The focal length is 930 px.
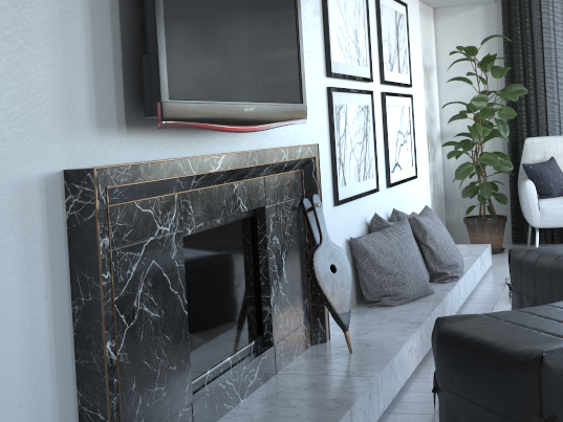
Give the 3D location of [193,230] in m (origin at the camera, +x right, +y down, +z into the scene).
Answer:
(-0.25, 0.06, 2.70)

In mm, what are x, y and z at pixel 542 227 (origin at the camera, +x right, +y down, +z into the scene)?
(1799, 113, 6411)

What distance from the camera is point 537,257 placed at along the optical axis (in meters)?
4.11

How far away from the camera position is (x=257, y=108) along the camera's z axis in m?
2.85

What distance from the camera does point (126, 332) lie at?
2.24 m

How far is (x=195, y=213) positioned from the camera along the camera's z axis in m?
2.62

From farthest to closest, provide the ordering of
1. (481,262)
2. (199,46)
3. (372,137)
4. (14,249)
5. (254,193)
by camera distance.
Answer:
(481,262) → (372,137) → (254,193) → (199,46) → (14,249)

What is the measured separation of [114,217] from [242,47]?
2.66 feet

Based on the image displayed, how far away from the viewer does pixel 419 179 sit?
595cm

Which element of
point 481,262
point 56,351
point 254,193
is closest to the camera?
point 56,351

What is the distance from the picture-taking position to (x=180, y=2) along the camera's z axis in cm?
237

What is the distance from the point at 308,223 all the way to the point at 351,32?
4.20ft

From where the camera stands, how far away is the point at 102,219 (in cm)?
206

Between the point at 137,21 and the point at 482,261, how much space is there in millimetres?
3794

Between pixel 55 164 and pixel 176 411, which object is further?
pixel 176 411

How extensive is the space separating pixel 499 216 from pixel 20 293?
544 cm

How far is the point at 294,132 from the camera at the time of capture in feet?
11.7

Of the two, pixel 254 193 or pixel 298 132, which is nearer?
pixel 254 193

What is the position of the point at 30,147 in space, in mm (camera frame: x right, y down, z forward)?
(-522, -134, 1938)

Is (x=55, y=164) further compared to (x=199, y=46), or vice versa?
(x=199, y=46)

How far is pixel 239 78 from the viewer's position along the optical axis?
2735 millimetres

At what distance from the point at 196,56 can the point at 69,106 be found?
48 centimetres

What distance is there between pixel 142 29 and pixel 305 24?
1.45m
